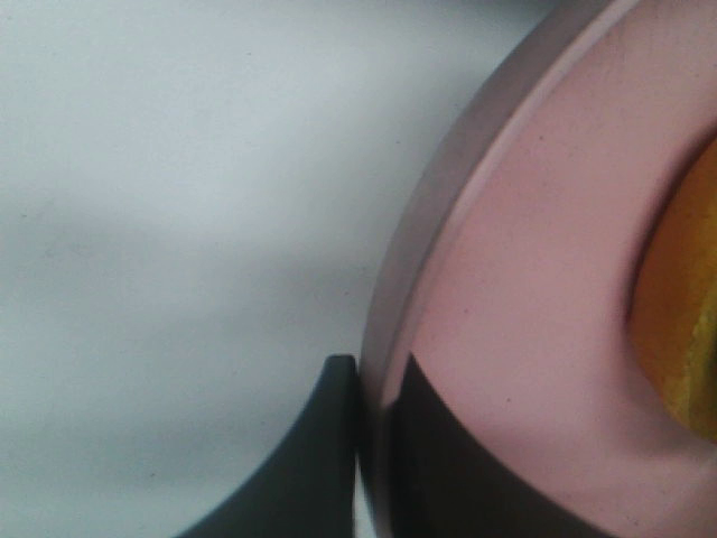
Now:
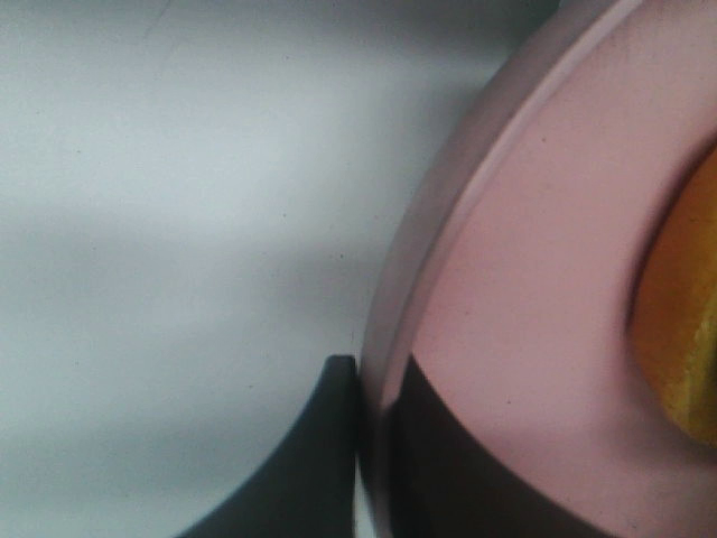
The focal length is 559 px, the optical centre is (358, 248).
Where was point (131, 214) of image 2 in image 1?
[278, 117]
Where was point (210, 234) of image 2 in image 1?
[335, 147]
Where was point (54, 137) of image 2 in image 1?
[230, 37]
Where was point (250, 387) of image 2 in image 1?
[347, 291]
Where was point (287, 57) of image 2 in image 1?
out of view
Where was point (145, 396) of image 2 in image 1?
[265, 281]
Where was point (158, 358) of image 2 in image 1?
[280, 249]
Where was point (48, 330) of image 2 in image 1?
[201, 206]
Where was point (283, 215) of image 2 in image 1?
[394, 141]
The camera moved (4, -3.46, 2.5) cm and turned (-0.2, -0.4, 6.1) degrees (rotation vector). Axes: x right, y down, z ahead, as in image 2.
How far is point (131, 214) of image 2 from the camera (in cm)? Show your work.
Same point in image 1: (278, 117)
Lens distortion: small
With the camera's turn undone = (278, 117) rotated by (0.2, 0.4, -6.1) degrees = (268, 124)
Parallax in x = 268 - 131 = 137 px
Pixels from centre = 268 - 358 = -90 px
Depth = (focal length * move right - pixels from centre * move ahead) / parallax = (559 * 4 - (-90) * 2.5) / 137 = (2236 - (-225)) / 137 = 2461 / 137 = 18.0 cm
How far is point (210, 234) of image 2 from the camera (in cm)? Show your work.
Same point in image 1: (335, 147)
Lens distortion: small
With the camera's turn undone = (335, 147) rotated by (0.2, 0.4, -6.1) degrees = (328, 148)
Parallax in x = 328 - 210 = 118 px
Pixels from centre = 328 - 358 = -30 px
Depth = (focal length * move right - pixels from centre * move ahead) / parallax = (559 * 4 - (-30) * 2.5) / 118 = (2236 - (-75)) / 118 = 2311 / 118 = 19.6 cm
